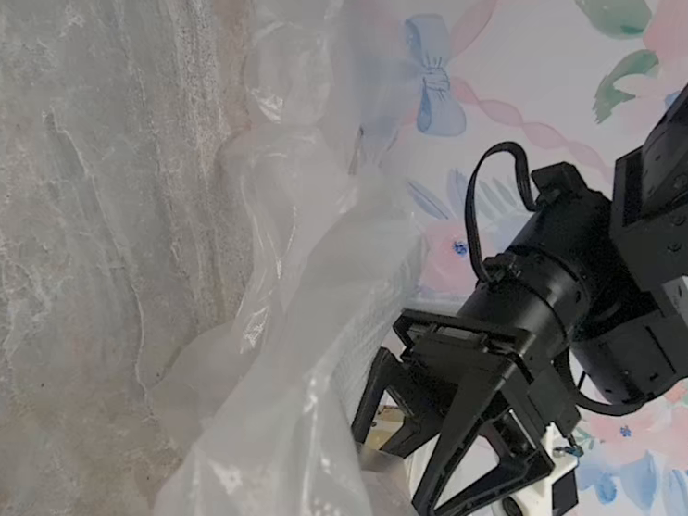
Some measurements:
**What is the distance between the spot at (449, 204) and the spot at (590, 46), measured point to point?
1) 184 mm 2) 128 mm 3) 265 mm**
3)

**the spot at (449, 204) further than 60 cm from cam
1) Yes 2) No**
1)

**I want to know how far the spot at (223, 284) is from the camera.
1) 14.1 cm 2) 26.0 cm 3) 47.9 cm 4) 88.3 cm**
3)

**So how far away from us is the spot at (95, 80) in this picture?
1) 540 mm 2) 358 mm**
2)

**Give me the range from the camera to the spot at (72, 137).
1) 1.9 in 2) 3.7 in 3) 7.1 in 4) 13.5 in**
4)

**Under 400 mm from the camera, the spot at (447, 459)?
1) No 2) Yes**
2)

